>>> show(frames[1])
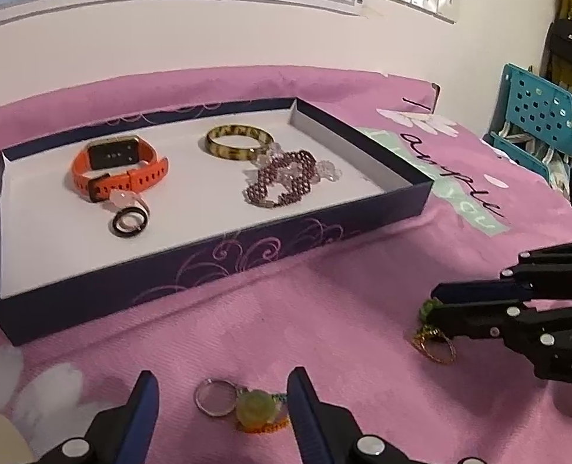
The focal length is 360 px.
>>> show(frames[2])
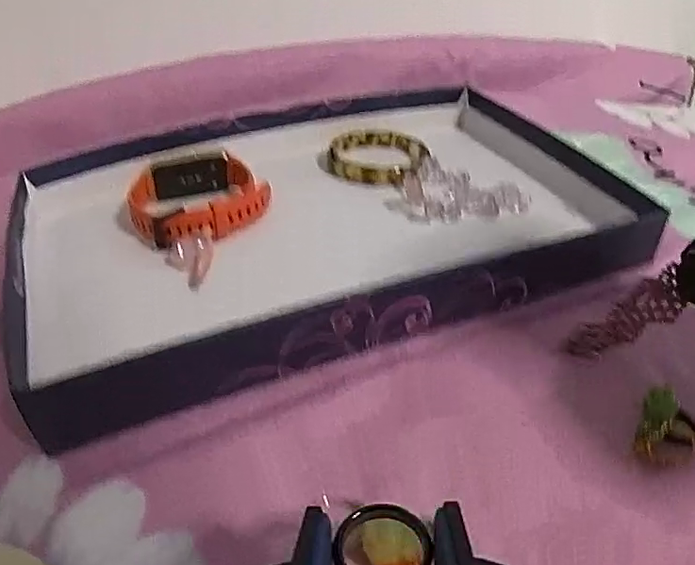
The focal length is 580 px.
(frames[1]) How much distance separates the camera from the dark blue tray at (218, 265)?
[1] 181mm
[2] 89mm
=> [1]
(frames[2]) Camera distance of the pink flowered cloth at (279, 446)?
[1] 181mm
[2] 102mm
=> [1]
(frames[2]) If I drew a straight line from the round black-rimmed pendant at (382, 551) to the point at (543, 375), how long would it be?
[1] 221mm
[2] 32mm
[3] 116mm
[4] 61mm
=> [3]
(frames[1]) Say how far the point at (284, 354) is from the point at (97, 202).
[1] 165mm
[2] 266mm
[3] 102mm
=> [1]
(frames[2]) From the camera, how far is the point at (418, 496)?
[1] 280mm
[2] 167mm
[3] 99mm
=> [2]
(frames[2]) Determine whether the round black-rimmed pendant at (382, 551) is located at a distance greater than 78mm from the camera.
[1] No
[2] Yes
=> [2]
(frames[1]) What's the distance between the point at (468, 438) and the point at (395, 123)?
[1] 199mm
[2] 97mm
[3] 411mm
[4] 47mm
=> [3]
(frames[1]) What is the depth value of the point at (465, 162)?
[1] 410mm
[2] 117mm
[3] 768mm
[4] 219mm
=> [1]
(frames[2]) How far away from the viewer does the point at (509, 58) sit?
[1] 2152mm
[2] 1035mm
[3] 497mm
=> [3]
